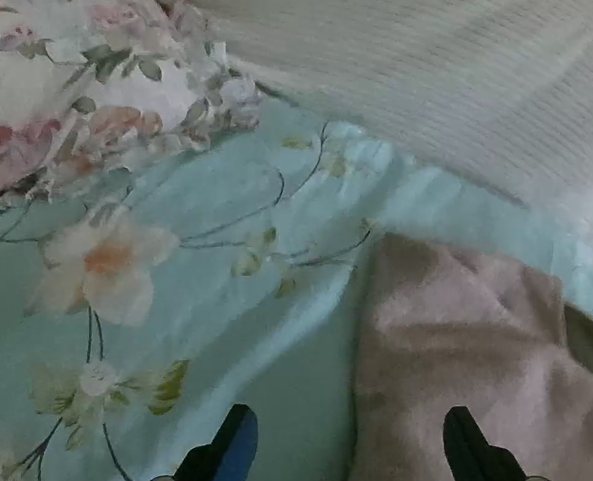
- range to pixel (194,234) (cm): 25
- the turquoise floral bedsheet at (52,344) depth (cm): 17
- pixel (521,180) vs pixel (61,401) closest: pixel (61,401)
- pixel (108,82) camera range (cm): 30
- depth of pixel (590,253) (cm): 36
